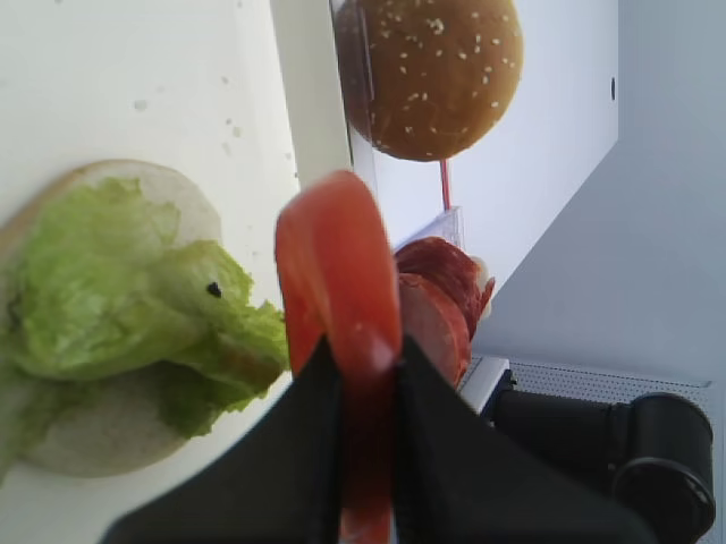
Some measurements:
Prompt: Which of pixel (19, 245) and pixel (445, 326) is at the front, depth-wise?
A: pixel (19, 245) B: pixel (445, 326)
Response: A: pixel (19, 245)

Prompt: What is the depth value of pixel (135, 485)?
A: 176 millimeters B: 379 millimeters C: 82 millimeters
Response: A: 176 millimeters

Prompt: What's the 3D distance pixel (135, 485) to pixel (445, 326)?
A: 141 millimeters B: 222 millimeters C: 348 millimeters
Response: A: 141 millimeters

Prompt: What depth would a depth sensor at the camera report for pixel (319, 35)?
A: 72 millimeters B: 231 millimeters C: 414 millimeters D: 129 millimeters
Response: B: 231 millimeters

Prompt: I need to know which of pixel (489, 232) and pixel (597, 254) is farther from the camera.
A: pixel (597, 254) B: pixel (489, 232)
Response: A: pixel (597, 254)

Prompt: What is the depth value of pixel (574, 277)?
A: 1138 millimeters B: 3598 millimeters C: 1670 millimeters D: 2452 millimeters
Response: C: 1670 millimeters

